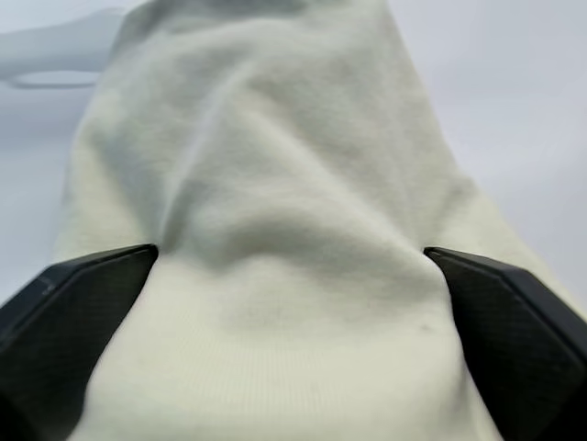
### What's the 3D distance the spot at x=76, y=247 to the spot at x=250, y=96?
7.2 centimetres.

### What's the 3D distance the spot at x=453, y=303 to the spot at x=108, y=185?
11.6 centimetres.

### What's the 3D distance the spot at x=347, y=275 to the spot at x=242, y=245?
2.9 centimetres.

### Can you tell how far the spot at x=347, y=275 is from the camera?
7.1 centimetres.

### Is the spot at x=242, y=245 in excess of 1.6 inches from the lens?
Yep.

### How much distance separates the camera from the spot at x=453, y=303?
7.4 centimetres.

